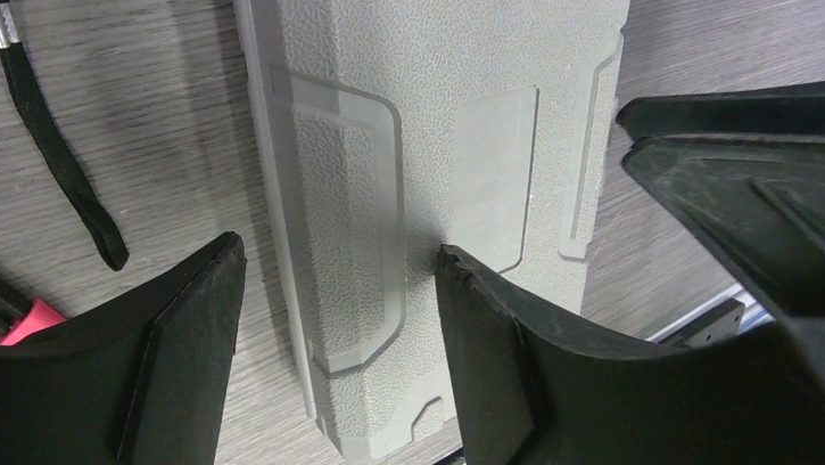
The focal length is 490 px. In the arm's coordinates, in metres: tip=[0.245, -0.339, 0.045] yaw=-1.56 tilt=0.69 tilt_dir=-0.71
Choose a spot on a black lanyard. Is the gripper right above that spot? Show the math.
Black lanyard: pixel (36, 111)
Where the gripper would land: (337, 253)
Offset right in the picture ≈ -0.072 m
Offset up in the picture ≈ 0.045 m
Picture right, in the arm's axes = (cos(yaw), sin(yaw)) = (cos(-1.56), sin(-1.56)) = (0.011, -1.000)
Picture up, in the arm's axes = (-sin(yaw), cos(yaw)) = (1.000, 0.011)
Move = offset right × picture right + offset up × picture up = -0.072 × (0.011, -1.000) + 0.045 × (1.000, 0.011) = (0.044, 0.072) m
Goal = tip + move = (0.245, -0.339) + (0.044, 0.072) = (0.289, -0.267) m
Distance to move = √(0.044² + 0.072²) = 0.084 m
Lined up (within 0.02 m)? 0.084 ≥ 0.02, so no
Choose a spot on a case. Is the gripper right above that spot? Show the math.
Case: pixel (435, 89)
Where the gripper would land: (337, 253)
Offset right in the picture ≈ 0.021 m
Offset up in the picture ≈ 0.050 m
Picture right, in the arm's axes = (cos(yaw), sin(yaw)) = (cos(-1.56), sin(-1.56)) = (0.011, -1.000)
Picture up, in the arm's axes = (-sin(yaw), cos(yaw)) = (1.000, 0.011)
Move = offset right × picture right + offset up × picture up = 0.021 × (0.011, -1.000) + 0.050 × (1.000, 0.011) = (0.050, -0.020) m
Goal = tip + move = (0.245, -0.339) + (0.050, -0.020) = (0.295, -0.359) m
Distance to move = √(0.050² + (-0.020)²) = 0.054 m
Lined up (within 0.02 m)? 0.054 ≥ 0.02, so no
